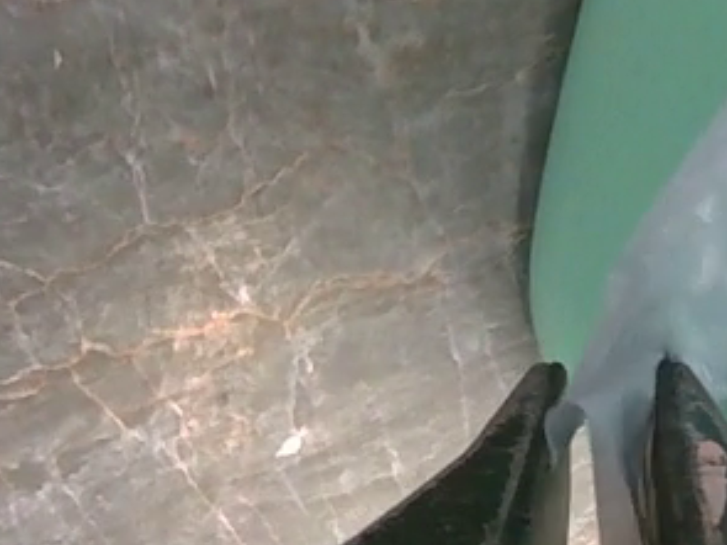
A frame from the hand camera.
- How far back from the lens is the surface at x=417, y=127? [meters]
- approx. 0.198 m
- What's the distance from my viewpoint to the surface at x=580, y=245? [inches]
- approx. 7.9 in
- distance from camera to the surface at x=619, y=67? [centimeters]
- approx. 19.0 cm
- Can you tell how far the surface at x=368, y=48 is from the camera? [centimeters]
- approx. 18.9 cm
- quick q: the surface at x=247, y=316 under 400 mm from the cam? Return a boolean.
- true
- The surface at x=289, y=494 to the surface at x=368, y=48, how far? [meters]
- approx. 0.087 m
